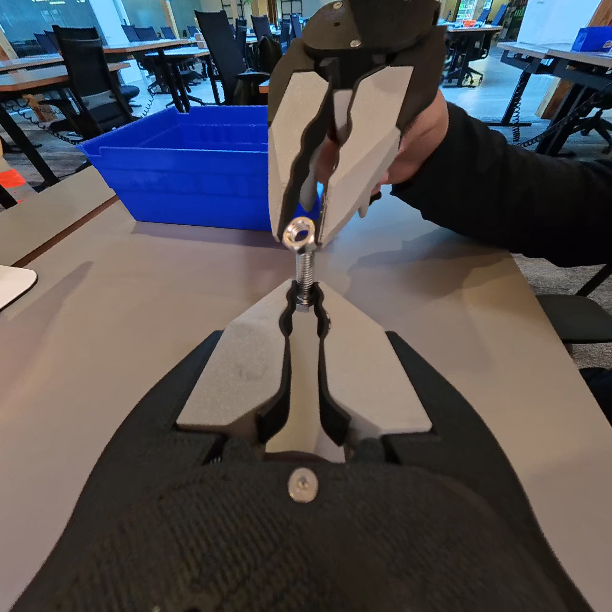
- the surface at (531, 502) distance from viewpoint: 0.146 m
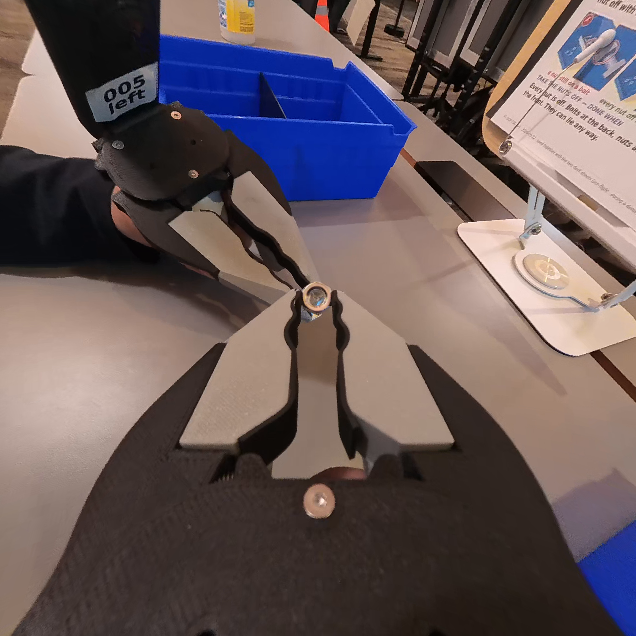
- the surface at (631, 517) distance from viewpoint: 0.217 m
